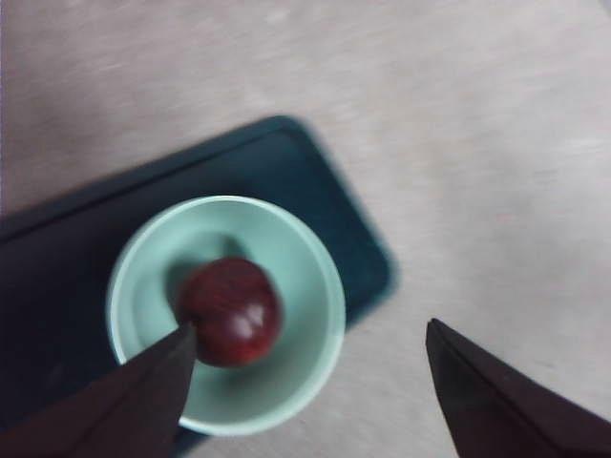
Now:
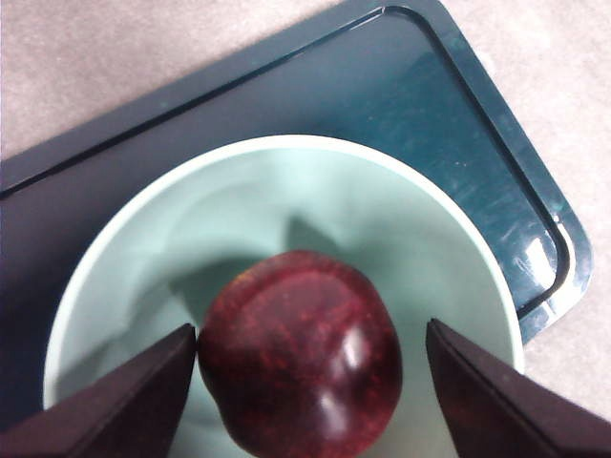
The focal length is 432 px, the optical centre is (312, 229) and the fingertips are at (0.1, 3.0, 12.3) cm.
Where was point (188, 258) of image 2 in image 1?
[167, 261]
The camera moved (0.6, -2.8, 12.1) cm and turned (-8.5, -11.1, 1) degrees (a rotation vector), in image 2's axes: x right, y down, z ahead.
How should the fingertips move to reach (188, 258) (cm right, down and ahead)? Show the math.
Same point in image 1: (167, 261)
Lens distortion: small
With the camera's turn undone = (167, 261) rotated by (8.5, 11.1, -1) degrees = (256, 198)
Parallax in x = 256 − 188 = 68 px
Pixels from centre = 256 − 312 = -56 px
Depth = (focal length × move right − pixels from centre × move ahead) / parallax = (432 × 0.6 − (-56) × 12.1) / 68 = (259.2 − (-677.6)) / 68 = 936.8 / 68 = 13.8 cm
Right of the camera = (x − centre x) × depth / focal length = (188 − 312) × 13.8 / 432 = -4.0 cm
Down from the camera = (y − centre y) × depth / focal length = (258 − 229) × 13.8 / 432 = 0.9 cm
Offset = (right, down, depth) − fingertips = (-4.0, 0.9, 13.8) − (0.1, 3.0, 12.3) = (-4.1, -2.1, 1.5) cm
Would the fingertips close on that exact spot? no
